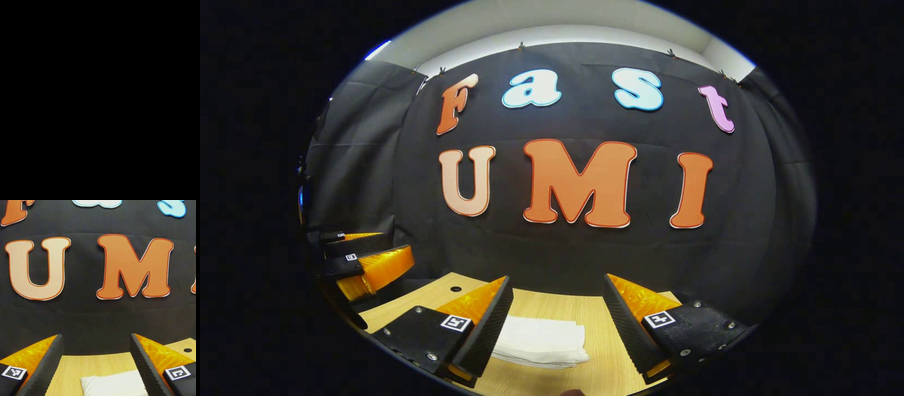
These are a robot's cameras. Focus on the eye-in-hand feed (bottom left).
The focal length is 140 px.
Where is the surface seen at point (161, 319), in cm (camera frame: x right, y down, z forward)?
(27.6, 11.4, 56.6)

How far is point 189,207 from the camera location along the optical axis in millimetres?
428

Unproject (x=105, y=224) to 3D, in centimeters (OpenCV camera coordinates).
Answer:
(2.9, -29.9, 43.7)

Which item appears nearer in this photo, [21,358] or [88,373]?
[21,358]

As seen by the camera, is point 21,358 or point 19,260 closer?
point 21,358

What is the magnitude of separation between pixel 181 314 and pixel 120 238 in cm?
47.5

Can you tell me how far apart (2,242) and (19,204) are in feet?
0.65

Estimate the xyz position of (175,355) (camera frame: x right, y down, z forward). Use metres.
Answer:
(0.065, 0.058, 0.097)

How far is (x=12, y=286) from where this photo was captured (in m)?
0.47

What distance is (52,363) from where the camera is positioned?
0.358ft

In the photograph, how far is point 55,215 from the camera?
0.41 m

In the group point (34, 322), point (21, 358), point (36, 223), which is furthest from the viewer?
point (34, 322)

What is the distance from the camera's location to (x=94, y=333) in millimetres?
566

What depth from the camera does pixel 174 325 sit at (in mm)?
590

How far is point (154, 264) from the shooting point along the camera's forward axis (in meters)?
0.49

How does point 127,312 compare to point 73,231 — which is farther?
point 127,312

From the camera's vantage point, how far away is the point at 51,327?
1.770 ft

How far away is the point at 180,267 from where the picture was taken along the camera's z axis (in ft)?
1.66

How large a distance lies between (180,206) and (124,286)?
51.9cm

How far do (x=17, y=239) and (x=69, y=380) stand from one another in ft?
2.04

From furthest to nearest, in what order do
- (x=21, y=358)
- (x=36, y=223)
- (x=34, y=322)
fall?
(x=34, y=322)
(x=36, y=223)
(x=21, y=358)

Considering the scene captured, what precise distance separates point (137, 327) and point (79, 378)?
0.34 meters

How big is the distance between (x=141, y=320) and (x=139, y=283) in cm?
18.4
